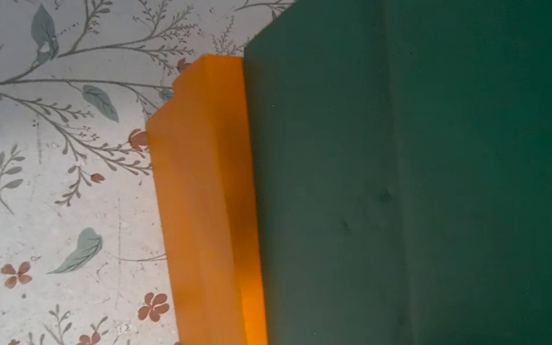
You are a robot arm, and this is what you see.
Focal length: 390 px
Which object, the surface at (131,90) or the surface at (261,324), has more distance to the camera?

Farther: the surface at (131,90)

Need depth of the surface at (202,110) from the camera. Answer in millimeters.

Roughly 154 mm from the viewpoint.

how far away is the surface at (211,29) from the camera in this shot
Answer in millimeters.

Approximately 282 mm.

Work out how far the surface at (270,280) is from the camera's viewpoint. Answer in millimeters.

Looks like 142 mm.

Where along the depth axis is the surface at (188,41), counting from the camera, in millimeters?

The surface at (188,41) sits about 273 mm away.

